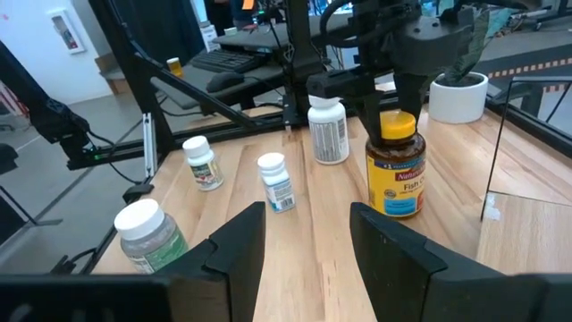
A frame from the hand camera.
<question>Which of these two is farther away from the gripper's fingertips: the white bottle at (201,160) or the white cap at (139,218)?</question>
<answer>the white bottle</answer>
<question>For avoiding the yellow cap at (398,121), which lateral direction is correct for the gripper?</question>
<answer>left</answer>
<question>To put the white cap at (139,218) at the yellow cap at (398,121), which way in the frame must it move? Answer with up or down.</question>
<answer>up</answer>
